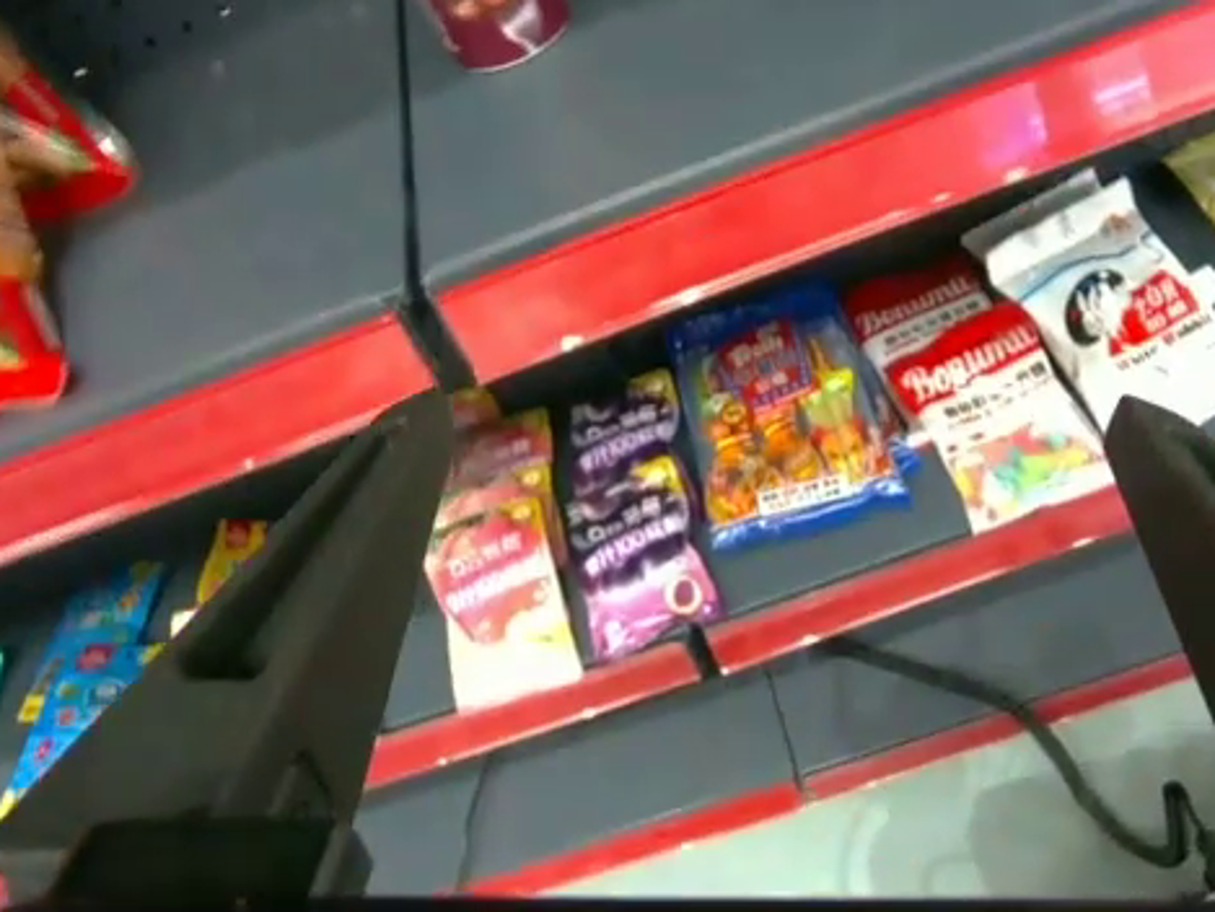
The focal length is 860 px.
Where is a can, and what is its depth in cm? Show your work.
Position in the image: (501, 32)
Endpoints: (439, 25), (563, 25)
Span in the image = 563 − 439 = 124 px
Real span ≈ 5.8 cm
Distance = focal length × real span ÷ span in the image = 860 × 5.8 ÷ 124 = 40.2 cm
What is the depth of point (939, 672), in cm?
100.2
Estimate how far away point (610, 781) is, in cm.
103.7
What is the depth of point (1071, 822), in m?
1.012
